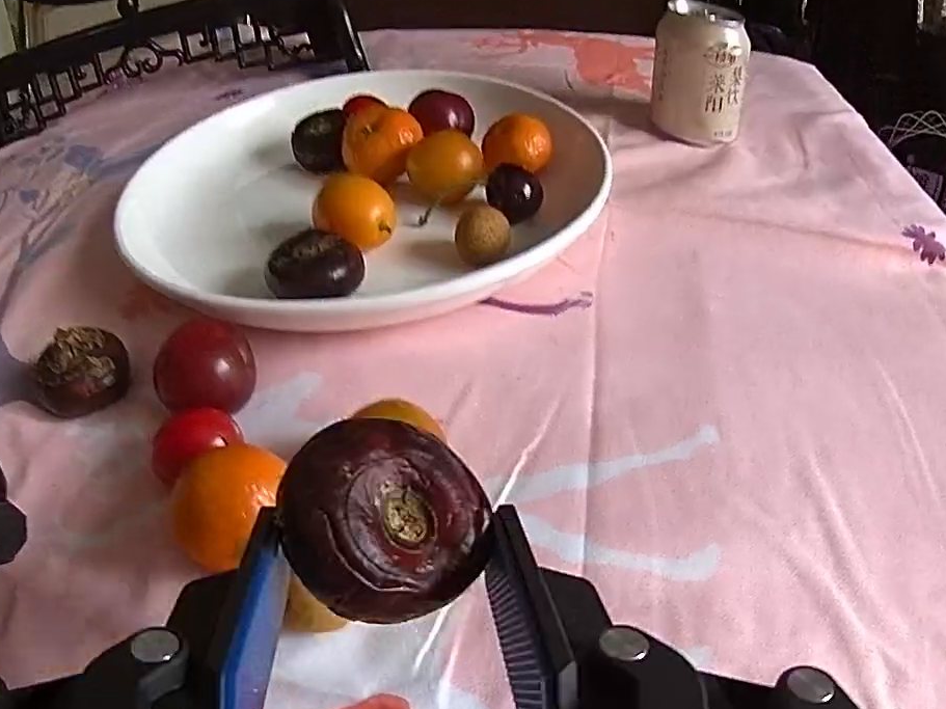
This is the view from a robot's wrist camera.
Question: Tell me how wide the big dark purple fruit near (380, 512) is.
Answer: 3.9 centimeters.

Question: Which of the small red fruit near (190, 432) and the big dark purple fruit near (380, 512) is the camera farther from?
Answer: The small red fruit.

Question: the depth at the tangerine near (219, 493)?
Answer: 17.2 centimeters.

